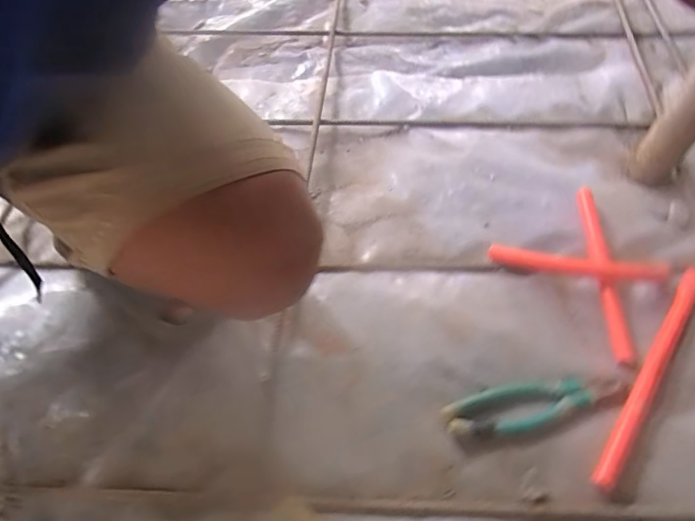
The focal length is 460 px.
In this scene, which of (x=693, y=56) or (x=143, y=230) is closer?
(x=143, y=230)

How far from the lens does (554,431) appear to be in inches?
19.55

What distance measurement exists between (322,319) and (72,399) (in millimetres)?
313

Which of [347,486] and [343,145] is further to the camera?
[343,145]

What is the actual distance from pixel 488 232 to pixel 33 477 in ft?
2.096

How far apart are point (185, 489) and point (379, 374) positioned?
0.242 m

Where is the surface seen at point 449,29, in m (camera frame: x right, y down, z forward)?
(0.230, -0.521, 1.032)

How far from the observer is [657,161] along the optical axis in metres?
0.695

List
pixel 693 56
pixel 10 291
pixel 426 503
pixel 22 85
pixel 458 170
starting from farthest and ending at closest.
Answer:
pixel 693 56 → pixel 458 170 → pixel 10 291 → pixel 426 503 → pixel 22 85

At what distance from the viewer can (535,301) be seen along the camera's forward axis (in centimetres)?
60.1

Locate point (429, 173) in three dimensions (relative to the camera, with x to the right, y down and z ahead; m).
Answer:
(0.135, -0.143, 0.748)

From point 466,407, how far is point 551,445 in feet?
0.304

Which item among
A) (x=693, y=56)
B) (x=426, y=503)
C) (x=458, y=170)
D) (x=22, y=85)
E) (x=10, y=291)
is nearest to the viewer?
(x=22, y=85)

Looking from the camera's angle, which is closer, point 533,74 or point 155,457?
point 155,457

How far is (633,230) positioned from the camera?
668 millimetres

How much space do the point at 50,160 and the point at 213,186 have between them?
0.422 feet

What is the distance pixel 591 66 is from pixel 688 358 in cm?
63.1

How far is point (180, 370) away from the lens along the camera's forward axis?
1.825 ft

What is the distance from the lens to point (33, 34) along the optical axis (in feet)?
0.791

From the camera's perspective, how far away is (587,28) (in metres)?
1.023

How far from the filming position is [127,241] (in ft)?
0.903

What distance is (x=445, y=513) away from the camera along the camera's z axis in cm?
45.8

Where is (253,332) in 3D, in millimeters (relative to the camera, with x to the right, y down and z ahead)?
(-120, 92, 581)
